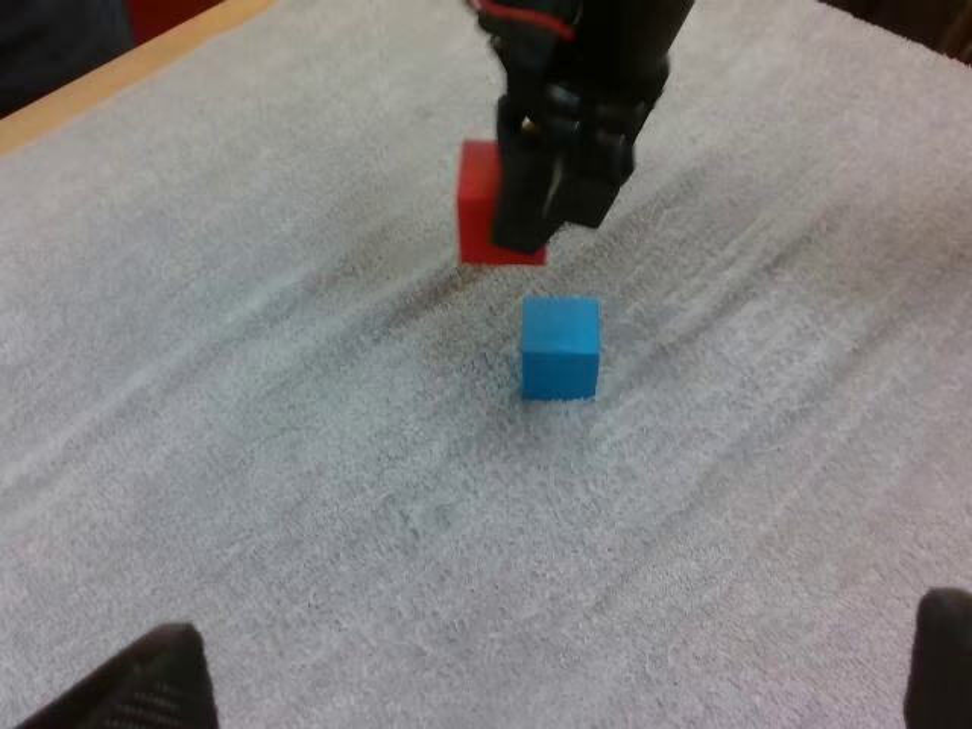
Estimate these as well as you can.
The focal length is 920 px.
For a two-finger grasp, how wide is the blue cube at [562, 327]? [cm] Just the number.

4

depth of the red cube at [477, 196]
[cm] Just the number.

39

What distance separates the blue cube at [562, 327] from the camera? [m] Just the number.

0.45

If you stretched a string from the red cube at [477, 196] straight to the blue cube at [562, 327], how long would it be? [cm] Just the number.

9

